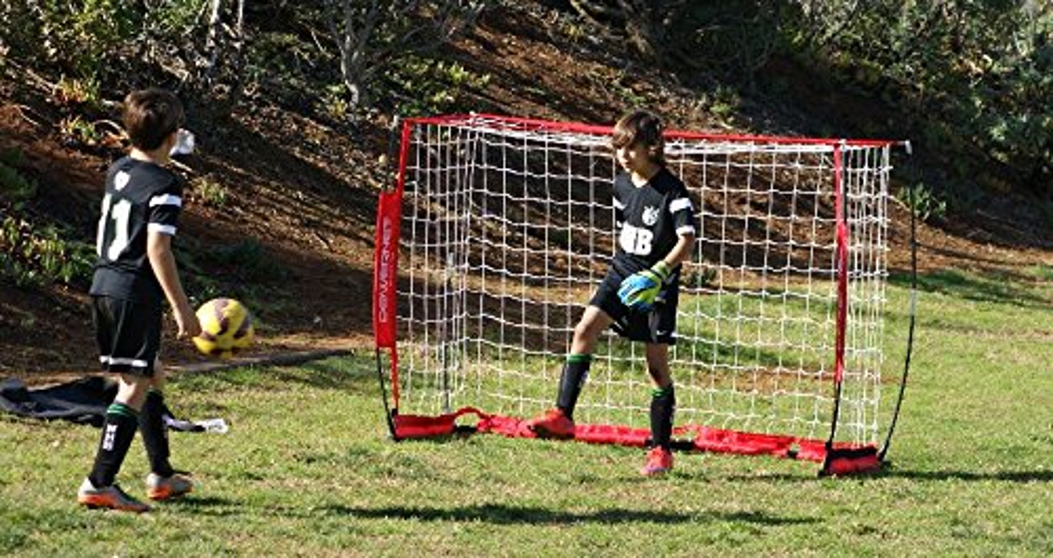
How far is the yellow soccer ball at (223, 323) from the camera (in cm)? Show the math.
Edge pixels: (192, 338), (254, 338)
Real size ~ 29.9 cm
Apparent size = 254 - 192 = 62 px
Focal length ~ 2760 px
Distance = focal length * real size / apparent size = 2760 * 29.9 / 62 = 1331.0 cm
